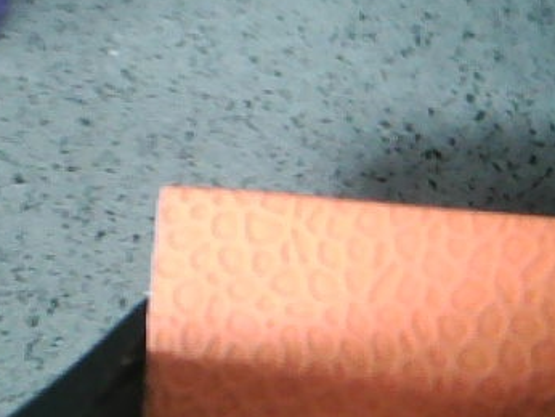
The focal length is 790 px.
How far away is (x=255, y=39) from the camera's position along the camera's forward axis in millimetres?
210

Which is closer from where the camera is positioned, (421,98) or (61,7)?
(421,98)

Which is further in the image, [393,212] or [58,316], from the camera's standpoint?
[58,316]

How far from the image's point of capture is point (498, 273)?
9.8 cm

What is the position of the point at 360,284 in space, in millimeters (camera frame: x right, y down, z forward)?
(10, 9, 99)

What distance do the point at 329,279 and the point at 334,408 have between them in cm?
1.5

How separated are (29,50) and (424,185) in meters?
0.121

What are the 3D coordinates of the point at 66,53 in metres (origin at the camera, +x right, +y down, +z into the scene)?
(-0.059, -0.044, 0.228)

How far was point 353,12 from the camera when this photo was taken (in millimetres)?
201

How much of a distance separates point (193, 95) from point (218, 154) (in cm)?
1.8

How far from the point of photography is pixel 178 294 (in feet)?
0.334

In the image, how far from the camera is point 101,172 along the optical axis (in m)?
0.220

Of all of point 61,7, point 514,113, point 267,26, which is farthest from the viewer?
point 61,7

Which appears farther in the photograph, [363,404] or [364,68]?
[364,68]

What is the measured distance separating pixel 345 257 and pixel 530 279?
23 mm

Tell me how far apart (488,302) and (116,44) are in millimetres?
155

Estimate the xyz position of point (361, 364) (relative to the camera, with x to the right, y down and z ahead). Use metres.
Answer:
(0.010, 0.019, 0.099)

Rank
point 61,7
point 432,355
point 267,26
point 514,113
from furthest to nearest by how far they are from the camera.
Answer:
1. point 61,7
2. point 267,26
3. point 514,113
4. point 432,355

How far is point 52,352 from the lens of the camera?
21.9 centimetres

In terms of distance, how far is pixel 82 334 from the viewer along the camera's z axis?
21.6 cm

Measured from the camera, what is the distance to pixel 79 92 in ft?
0.739

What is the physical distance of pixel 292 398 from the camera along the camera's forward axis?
0.100m

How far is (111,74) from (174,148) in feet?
0.096
